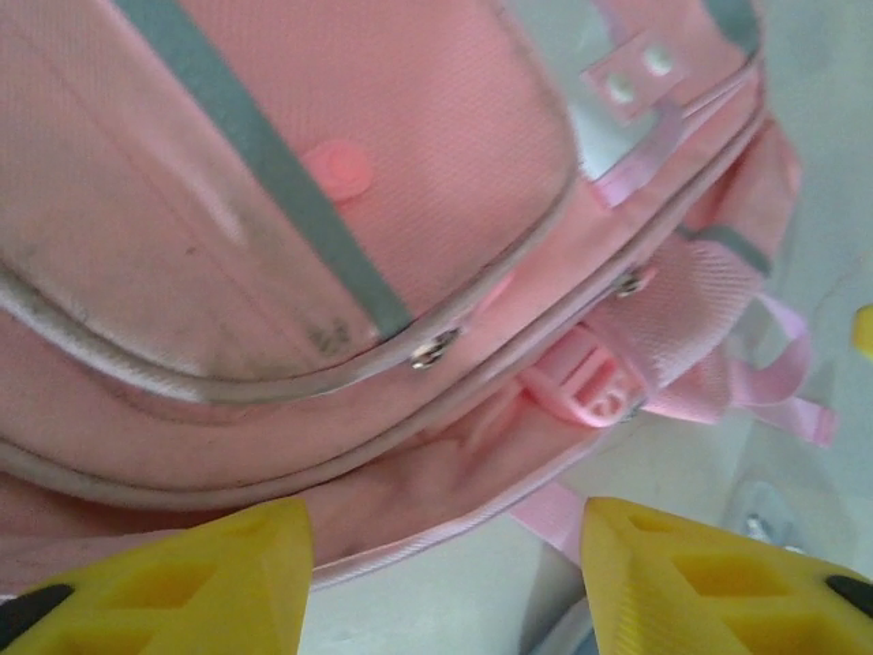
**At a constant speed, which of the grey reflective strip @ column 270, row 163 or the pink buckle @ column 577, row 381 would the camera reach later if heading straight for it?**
The pink buckle

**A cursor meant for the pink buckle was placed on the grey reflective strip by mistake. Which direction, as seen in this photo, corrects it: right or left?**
Right

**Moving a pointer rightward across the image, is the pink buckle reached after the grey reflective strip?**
Yes

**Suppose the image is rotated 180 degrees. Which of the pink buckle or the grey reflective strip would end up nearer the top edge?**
The pink buckle

